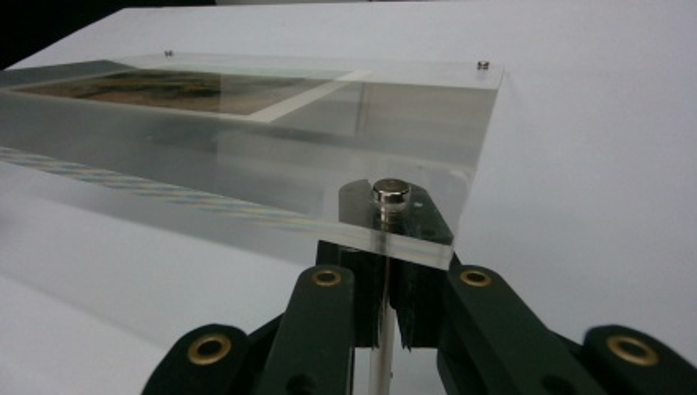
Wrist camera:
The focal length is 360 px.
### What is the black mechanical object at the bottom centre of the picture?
A robot gripper

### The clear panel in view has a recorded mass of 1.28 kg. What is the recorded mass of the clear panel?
1.28 kg

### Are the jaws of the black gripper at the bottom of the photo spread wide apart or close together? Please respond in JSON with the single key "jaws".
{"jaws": "close together"}

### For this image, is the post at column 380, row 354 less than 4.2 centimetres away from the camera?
no

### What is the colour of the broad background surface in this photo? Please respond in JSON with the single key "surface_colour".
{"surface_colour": "white"}

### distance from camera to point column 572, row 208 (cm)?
16.6 centimetres

